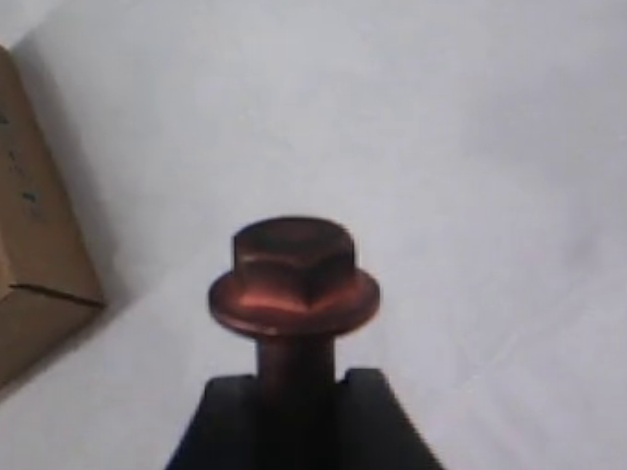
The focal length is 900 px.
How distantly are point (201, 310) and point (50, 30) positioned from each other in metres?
0.15

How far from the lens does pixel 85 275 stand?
1.172 feet

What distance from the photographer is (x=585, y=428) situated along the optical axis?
0.27 meters

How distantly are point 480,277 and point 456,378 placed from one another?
3.3 centimetres

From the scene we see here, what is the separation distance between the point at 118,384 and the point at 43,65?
14.5 centimetres

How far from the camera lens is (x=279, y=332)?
0.10 metres

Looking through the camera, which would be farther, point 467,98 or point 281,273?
point 467,98

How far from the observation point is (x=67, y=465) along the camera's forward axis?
34.4 centimetres

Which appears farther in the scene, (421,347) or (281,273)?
(421,347)

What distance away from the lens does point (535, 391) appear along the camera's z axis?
0.28 m

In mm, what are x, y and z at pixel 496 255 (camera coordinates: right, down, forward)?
(58, 6, 290)

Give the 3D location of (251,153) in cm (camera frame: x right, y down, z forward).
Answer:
(-2.3, -3.0, 33.5)

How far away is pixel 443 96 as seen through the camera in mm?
307

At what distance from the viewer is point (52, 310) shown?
0.35m

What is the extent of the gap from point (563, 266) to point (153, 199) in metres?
0.16

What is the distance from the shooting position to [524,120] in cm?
29.3

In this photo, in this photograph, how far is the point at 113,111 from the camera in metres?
0.37

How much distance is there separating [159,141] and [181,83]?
0.96 inches

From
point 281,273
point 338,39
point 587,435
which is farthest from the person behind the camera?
point 338,39

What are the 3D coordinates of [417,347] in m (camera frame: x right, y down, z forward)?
(0.033, 0.036, 0.295)

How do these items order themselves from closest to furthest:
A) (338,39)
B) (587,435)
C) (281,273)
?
1. (281,273)
2. (587,435)
3. (338,39)

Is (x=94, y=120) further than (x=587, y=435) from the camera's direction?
Yes

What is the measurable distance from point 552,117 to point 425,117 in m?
0.04
